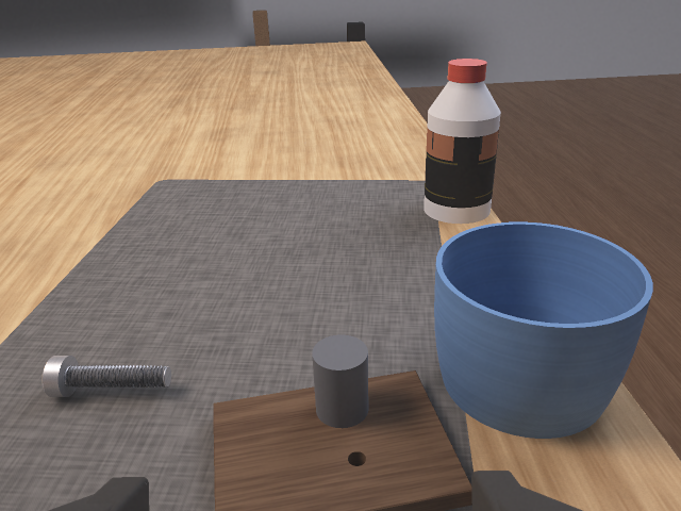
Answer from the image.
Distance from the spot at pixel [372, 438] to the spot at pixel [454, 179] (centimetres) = 26.4 cm
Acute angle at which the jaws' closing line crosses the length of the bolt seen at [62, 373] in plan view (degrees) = 2 degrees
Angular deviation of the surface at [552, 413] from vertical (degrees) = 9 degrees
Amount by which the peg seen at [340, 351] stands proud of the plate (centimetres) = 3.7 cm
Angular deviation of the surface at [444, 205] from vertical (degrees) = 1 degree
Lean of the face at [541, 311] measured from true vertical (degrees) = 9 degrees
